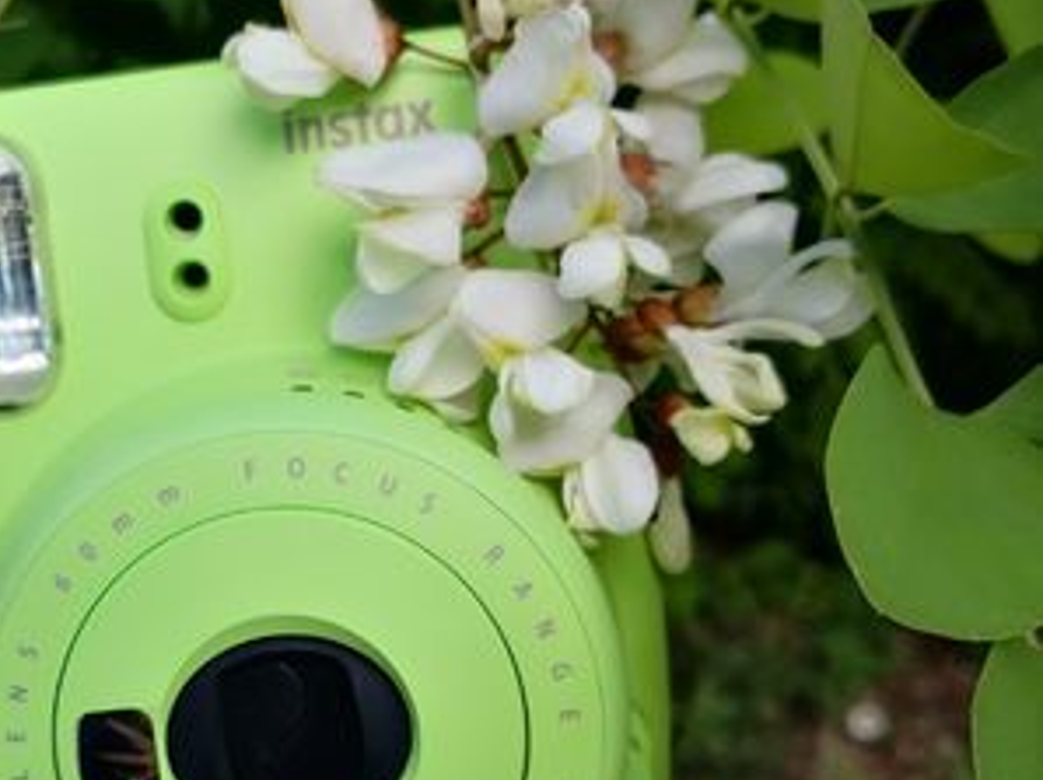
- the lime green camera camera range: 38 cm.
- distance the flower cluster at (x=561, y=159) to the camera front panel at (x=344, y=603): 6 cm.
